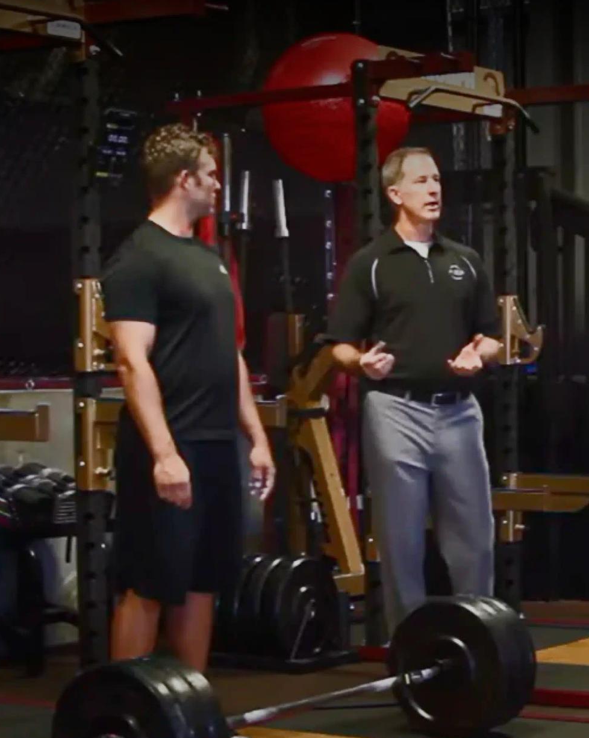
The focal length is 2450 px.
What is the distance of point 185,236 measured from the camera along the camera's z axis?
5496 millimetres

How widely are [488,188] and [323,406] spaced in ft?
9.77

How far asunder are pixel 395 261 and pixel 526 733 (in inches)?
52.9

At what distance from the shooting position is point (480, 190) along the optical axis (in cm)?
1140

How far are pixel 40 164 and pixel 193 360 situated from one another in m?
4.33

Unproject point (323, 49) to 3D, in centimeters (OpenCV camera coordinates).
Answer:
(10, -112, 862)

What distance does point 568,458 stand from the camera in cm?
1108

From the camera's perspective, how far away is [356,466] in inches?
395

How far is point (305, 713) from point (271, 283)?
13.8 feet

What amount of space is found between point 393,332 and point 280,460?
3157 mm

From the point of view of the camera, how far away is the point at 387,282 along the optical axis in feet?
22.1

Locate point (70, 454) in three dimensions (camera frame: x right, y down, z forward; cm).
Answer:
(-81, 31, 886)

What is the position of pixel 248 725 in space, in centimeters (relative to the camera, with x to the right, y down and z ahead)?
(-10, 78, 538)

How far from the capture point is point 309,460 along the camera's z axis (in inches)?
347

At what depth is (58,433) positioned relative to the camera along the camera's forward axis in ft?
28.9

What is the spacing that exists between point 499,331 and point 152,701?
290 centimetres

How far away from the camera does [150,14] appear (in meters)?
6.59

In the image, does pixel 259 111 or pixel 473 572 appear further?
pixel 259 111

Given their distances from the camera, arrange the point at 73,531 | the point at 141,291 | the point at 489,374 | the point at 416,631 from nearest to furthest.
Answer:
the point at 141,291 → the point at 416,631 → the point at 73,531 → the point at 489,374

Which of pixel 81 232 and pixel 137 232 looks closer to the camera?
pixel 137 232

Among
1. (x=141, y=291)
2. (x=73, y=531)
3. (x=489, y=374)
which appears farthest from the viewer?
(x=489, y=374)

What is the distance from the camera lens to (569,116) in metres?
13.0

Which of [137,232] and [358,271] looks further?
[358,271]
